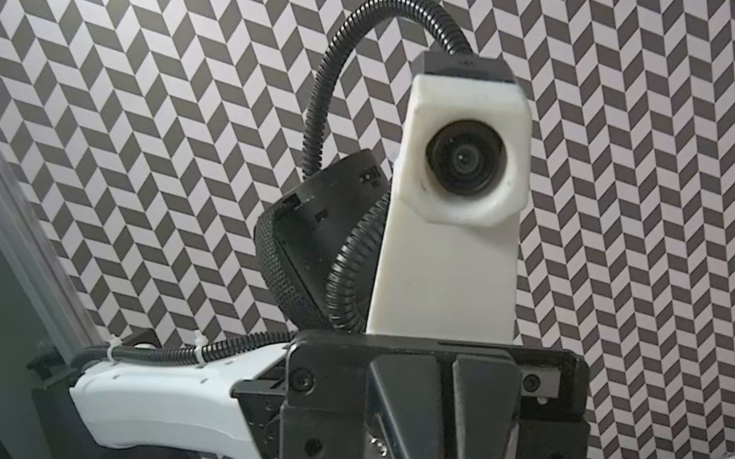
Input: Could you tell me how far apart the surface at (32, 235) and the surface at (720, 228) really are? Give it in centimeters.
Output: The distance is about 77.9 centimeters.
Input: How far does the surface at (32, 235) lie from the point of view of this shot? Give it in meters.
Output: Approximately 0.666 meters.
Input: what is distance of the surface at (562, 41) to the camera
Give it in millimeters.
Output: It's 627 millimeters away.
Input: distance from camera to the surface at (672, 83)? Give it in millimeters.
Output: The depth is 628 millimeters.
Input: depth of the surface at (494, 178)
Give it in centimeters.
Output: 15.7 centimeters, roughly.
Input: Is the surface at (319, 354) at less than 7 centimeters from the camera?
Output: No.
